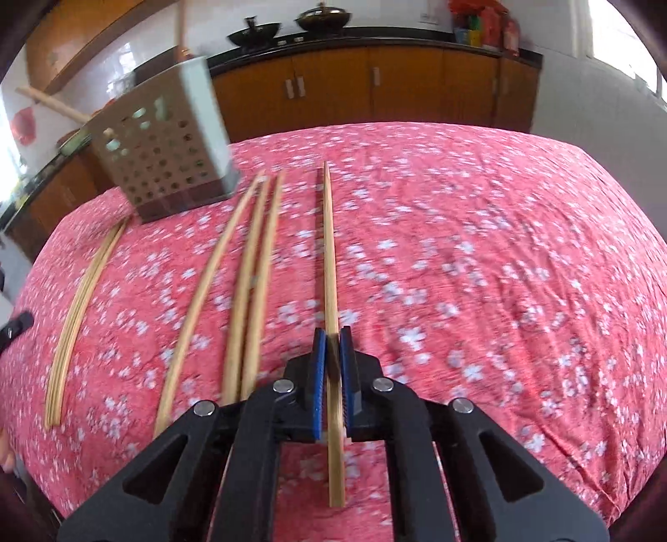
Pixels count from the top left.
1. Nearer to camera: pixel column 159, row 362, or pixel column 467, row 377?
pixel column 467, row 377
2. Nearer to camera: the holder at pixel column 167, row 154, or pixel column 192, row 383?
pixel column 192, row 383
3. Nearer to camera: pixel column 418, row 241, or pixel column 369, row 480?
pixel column 369, row 480
